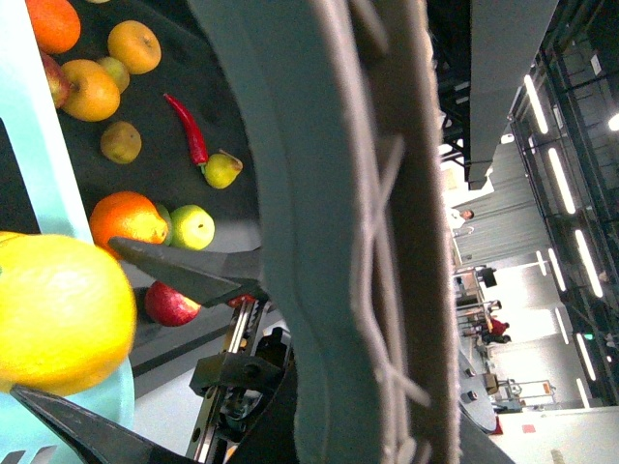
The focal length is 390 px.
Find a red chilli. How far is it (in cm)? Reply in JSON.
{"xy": [198, 152], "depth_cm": 74.8}
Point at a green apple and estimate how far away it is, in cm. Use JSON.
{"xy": [191, 222], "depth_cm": 61.2}
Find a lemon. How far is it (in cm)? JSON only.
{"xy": [42, 304], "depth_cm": 12.0}
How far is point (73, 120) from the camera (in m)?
0.518
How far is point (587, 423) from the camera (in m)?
0.063
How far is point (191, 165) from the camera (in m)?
0.742
